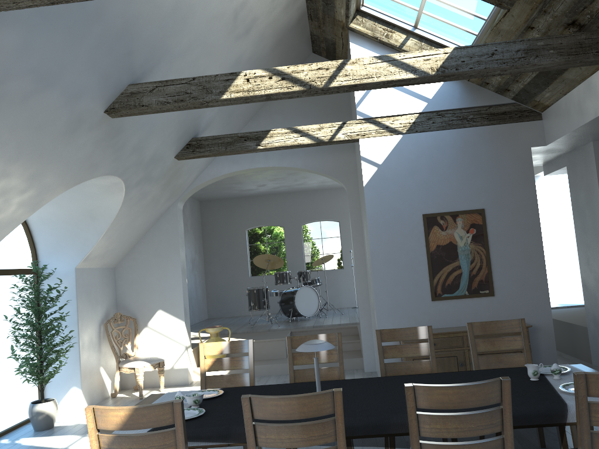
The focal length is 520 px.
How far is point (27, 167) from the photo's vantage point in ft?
14.2

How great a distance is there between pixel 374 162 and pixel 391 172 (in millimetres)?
250

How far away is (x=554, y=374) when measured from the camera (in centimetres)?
323

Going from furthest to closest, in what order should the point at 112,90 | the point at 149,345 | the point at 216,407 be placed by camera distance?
the point at 149,345 > the point at 112,90 > the point at 216,407

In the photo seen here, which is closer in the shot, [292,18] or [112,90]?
[112,90]

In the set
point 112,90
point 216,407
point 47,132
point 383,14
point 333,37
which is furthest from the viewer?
point 333,37

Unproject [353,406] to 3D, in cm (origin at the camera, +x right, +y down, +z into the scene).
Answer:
(31, 106, 302)

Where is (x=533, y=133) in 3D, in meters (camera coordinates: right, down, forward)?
(2.82, -1.10, 6.25)

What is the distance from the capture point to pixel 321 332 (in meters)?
9.14

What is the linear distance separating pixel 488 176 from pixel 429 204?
777mm

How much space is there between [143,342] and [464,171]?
203 inches

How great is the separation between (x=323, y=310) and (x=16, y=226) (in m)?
8.32

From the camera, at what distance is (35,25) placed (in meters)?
3.33

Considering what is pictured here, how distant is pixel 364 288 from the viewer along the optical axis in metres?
7.53

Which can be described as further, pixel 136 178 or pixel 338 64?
pixel 136 178

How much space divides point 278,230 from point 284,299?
2.78m

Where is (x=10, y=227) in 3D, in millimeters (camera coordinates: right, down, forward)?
(-2669, 24, 4795)

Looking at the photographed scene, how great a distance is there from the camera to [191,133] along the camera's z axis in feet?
21.3

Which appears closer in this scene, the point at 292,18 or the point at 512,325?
the point at 512,325

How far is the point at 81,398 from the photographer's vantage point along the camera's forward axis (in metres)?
6.54

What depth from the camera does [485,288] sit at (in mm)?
6155

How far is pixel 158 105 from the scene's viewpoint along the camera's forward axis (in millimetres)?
4594

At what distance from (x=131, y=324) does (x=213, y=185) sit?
3964mm
